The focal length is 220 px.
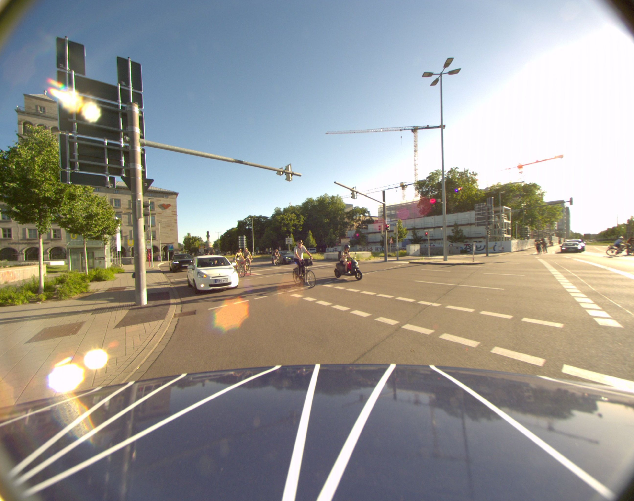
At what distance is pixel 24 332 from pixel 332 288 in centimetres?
835

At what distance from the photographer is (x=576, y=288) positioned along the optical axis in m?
7.16

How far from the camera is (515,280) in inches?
354

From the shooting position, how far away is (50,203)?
8.50m

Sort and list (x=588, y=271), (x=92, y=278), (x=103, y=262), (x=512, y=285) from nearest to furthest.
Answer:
(x=512, y=285)
(x=588, y=271)
(x=92, y=278)
(x=103, y=262)

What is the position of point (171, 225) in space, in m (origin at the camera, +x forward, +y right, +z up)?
(65.51, -43.19, 8.01)

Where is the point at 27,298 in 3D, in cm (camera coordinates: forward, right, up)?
(758, -990, -155)

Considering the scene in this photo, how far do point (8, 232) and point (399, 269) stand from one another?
80.0 m

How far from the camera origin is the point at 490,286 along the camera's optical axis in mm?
8029

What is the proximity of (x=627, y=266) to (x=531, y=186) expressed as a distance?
230 ft

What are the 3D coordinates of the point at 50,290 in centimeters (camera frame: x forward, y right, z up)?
(900, -1084, -152)

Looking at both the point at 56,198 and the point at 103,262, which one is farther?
the point at 103,262

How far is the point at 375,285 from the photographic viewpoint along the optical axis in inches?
363

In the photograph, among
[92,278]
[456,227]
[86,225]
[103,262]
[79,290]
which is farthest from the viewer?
[456,227]

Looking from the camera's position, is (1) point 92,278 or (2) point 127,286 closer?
(2) point 127,286

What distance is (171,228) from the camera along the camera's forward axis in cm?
6551

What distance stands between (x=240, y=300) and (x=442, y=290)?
23.2 feet

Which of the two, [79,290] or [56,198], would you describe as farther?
[79,290]

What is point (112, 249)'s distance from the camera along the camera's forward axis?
3048cm

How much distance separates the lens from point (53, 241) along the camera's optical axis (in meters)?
51.8

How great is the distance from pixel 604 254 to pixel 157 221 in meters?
84.0

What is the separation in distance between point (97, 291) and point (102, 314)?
18.7 feet

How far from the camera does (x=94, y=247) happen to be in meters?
23.8
